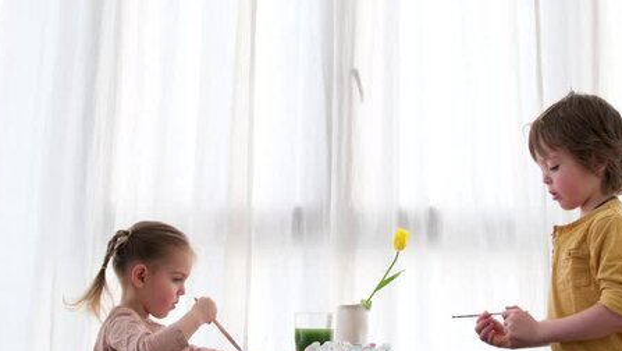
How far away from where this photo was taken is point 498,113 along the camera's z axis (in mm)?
2644

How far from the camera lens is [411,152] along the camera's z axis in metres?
2.64

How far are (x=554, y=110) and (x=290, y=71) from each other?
1.14 meters

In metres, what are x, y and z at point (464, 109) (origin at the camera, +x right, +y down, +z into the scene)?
(0.47, -0.20, 2.65)

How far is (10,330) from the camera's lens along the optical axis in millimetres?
2620

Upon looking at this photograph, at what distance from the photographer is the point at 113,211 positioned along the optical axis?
8.80 ft

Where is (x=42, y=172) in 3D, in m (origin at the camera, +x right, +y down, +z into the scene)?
(-0.81, -0.01, 2.71)

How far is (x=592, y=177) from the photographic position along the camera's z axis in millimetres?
1659

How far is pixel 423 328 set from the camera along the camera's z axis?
2.52 meters

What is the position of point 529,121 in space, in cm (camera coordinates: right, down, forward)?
(66, -16, 261)

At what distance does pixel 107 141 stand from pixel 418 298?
1.05m

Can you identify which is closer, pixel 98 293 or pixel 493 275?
pixel 98 293

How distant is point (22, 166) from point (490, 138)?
1.43 m

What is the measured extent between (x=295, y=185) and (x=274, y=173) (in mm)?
75

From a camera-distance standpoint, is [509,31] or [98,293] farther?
[509,31]

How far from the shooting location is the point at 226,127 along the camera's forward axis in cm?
266

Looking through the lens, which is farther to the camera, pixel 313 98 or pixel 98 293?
pixel 313 98

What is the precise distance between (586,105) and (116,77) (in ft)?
5.12

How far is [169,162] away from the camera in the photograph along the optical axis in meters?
2.68

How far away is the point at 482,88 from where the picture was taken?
266 centimetres

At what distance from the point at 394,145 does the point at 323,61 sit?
0.34 metres
